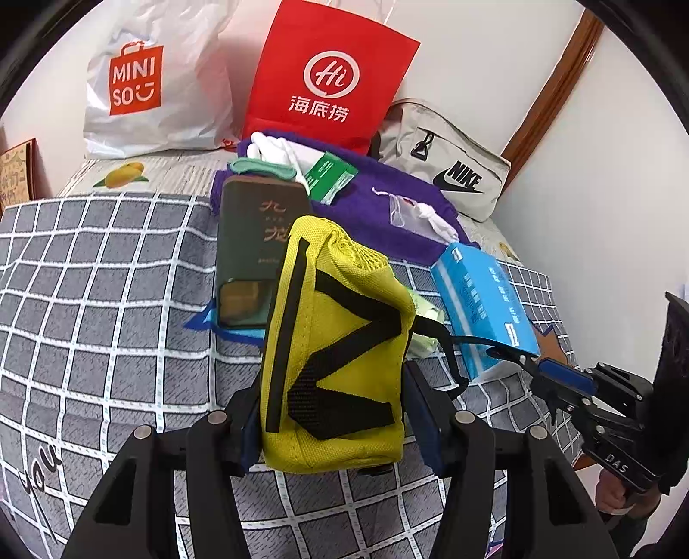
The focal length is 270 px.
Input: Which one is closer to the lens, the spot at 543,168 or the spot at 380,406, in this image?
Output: spot at 380,406
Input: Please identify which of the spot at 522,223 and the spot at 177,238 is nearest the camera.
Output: spot at 177,238
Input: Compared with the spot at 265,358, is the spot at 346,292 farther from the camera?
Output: yes
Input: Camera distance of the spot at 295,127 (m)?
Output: 0.367
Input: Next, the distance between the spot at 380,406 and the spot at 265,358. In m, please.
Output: 0.053
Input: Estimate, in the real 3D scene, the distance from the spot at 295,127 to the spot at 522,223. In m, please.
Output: 0.678
